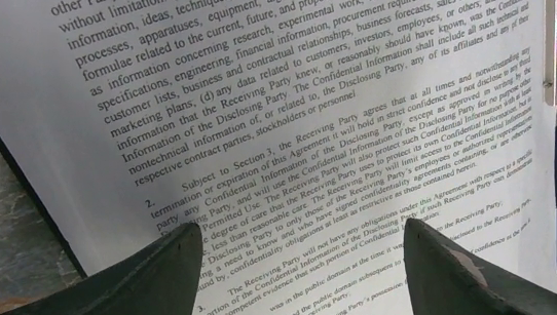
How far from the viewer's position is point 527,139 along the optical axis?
0.663 feet

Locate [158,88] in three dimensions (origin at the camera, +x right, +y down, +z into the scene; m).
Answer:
(-0.035, -0.020, 0.134)

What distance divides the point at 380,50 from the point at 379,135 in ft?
0.105

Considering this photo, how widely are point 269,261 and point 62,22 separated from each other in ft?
0.341

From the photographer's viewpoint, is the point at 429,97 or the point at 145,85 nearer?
the point at 145,85

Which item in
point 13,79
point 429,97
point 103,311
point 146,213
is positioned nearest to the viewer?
point 103,311

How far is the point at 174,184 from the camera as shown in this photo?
0.476ft

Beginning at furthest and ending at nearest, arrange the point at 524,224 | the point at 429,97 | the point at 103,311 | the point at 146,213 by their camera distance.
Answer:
the point at 524,224 > the point at 429,97 > the point at 146,213 > the point at 103,311

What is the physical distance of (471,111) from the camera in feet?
0.601

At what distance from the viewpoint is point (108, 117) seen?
0.430 feet

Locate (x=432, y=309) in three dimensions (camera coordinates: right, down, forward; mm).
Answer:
(39, 39, 110)

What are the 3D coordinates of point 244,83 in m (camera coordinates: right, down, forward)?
(-0.011, -0.023, 0.143)

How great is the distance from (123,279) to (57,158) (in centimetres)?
5.2

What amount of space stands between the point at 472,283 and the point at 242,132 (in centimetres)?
8.7

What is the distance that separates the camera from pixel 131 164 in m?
0.138

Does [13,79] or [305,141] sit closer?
[13,79]

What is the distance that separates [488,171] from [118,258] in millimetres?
161

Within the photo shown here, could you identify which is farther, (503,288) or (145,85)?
(145,85)

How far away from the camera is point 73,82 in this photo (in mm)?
125

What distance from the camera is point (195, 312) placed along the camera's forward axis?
0.164m

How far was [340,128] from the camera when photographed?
0.532 ft

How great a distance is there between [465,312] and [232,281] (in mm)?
96

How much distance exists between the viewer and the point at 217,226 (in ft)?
0.510
